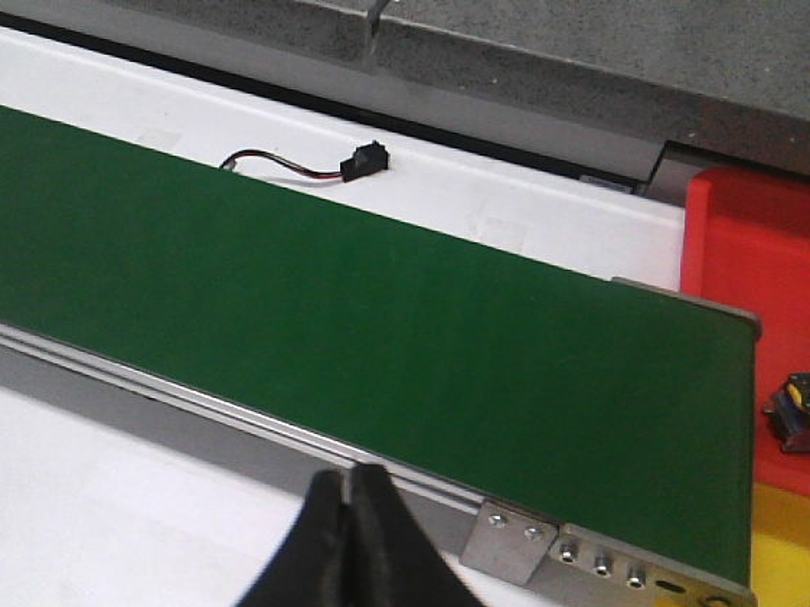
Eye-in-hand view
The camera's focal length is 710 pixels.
(1) How much do the fingers need to go left or right to get in line with the green conveyor belt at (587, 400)?
Solution: 4.4 in to the right
(2) How much approach distance remains between the fingertips and the green conveyor belt?
Solution: 8.3 in
